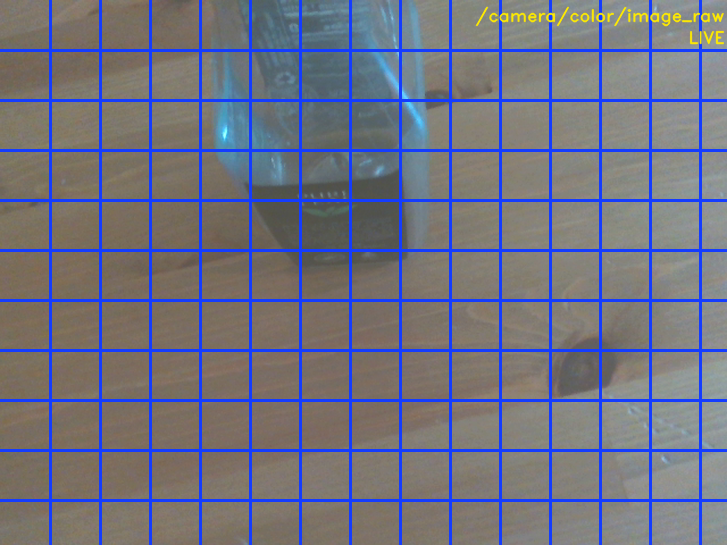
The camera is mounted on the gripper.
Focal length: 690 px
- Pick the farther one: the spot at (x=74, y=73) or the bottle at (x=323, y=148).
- The spot at (x=74, y=73)
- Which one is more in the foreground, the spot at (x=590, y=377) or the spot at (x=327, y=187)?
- The spot at (x=327, y=187)
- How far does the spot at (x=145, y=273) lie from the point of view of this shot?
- Roughly 31.6 centimeters
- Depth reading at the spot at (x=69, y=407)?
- Roughly 30.4 centimeters
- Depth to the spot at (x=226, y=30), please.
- Roughly 19.9 centimeters
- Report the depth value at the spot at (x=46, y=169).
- Roughly 33.3 centimeters
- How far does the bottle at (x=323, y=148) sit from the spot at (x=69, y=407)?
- Roughly 18.3 centimeters
